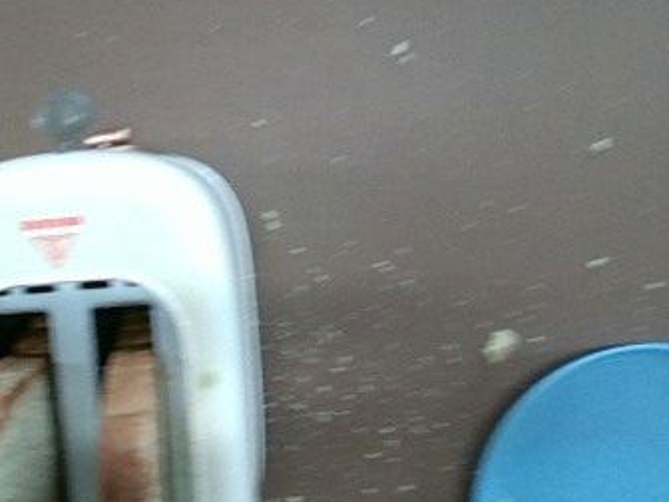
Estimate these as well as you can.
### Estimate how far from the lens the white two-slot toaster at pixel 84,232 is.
In this image, the depth of the white two-slot toaster at pixel 84,232 is roughly 0.288 m.

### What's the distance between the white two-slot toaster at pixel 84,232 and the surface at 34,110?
The white two-slot toaster at pixel 84,232 and the surface at 34,110 sit about 0.186 m from each other.

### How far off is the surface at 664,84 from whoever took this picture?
The camera sees the surface at 664,84 at a depth of 0.478 m.

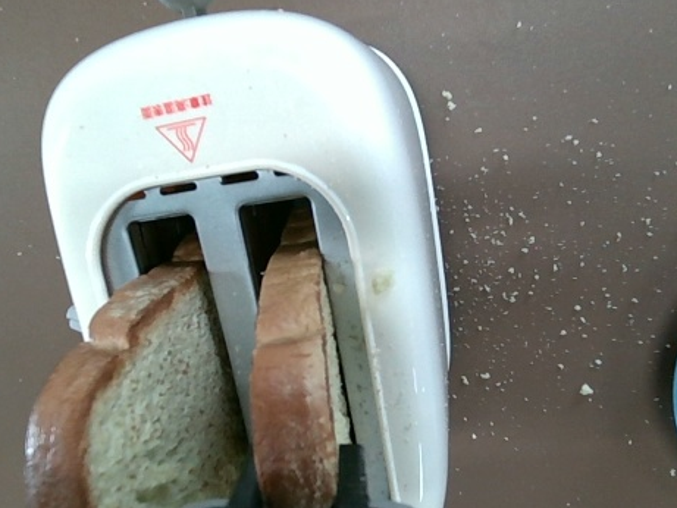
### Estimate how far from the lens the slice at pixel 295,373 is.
In this image, the depth of the slice at pixel 295,373 is roughly 0.132 m.

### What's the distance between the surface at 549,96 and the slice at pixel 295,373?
The surface at 549,96 and the slice at pixel 295,373 sit about 0.250 m from each other.

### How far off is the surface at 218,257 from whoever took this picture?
The camera sees the surface at 218,257 at a depth of 0.198 m.

